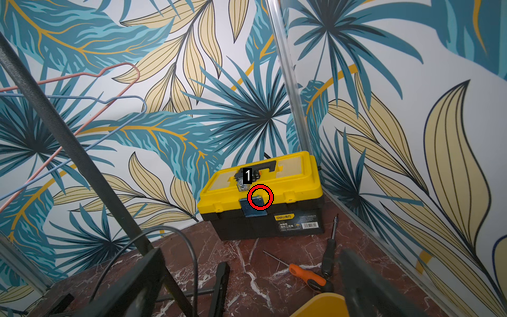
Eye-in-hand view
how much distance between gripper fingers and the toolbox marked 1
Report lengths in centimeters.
The gap between the jaw tips and the toolbox marked 1 is about 37.1 cm.

